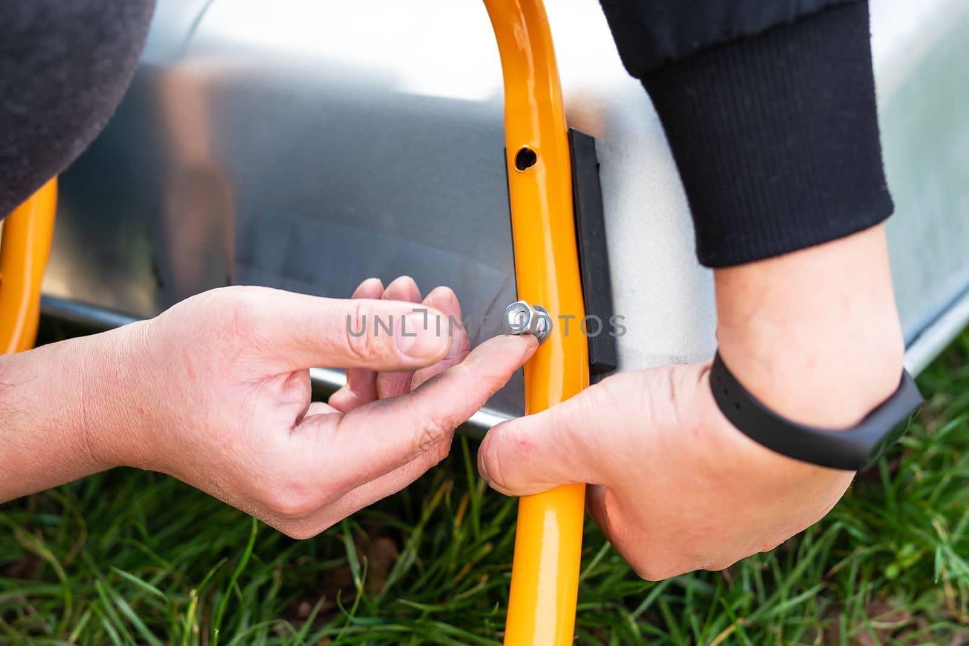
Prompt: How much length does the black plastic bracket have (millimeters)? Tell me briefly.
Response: Estimated 102 mm.

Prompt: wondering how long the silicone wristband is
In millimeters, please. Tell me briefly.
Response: around 59 mm

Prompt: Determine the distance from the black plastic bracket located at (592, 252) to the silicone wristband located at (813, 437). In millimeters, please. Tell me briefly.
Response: 137 mm

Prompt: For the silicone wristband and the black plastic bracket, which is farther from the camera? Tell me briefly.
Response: The black plastic bracket is deeper.

